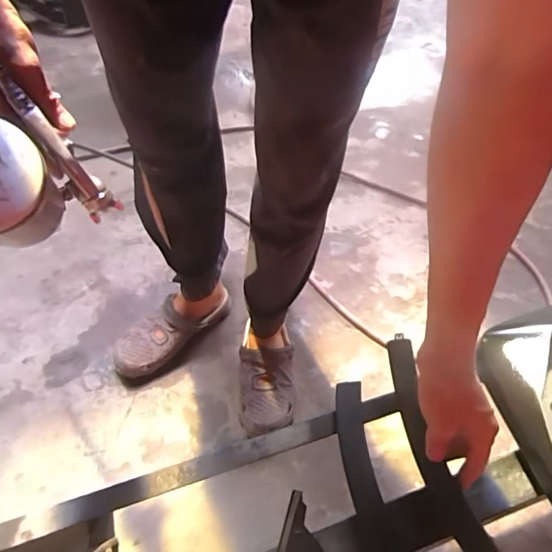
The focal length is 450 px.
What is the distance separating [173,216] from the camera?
72.9 centimetres

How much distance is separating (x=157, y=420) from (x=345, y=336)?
41.5 cm

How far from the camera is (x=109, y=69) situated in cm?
57.3

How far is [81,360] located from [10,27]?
0.643 m

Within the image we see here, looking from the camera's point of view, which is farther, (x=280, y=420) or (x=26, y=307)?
(x=26, y=307)

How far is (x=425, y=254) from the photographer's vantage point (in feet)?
3.630

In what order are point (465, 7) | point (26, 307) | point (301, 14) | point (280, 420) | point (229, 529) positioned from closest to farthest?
1. point (465, 7)
2. point (301, 14)
3. point (229, 529)
4. point (280, 420)
5. point (26, 307)

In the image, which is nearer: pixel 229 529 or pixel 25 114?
pixel 25 114

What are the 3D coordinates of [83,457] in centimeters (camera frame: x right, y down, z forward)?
(-33.7, 32.2, 80.1)

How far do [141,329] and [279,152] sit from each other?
1.739 feet

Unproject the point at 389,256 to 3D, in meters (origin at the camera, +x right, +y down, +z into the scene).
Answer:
(0.290, -0.049, 1.120)

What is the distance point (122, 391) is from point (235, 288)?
0.324 metres

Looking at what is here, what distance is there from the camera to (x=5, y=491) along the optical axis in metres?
0.775

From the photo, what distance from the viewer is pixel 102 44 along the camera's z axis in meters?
0.560

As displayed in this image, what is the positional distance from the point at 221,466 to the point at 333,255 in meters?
0.698

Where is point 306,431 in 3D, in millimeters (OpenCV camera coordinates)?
(35, 176, 497)

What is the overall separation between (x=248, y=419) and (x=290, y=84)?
57.9 cm

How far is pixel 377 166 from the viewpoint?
50.18 inches

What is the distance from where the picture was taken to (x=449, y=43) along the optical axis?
0.309 m

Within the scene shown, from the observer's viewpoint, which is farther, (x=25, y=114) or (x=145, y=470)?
(x=145, y=470)

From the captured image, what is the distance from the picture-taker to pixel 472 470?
426mm

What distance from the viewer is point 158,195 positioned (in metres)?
0.705

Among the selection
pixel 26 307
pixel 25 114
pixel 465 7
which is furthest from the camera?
pixel 26 307
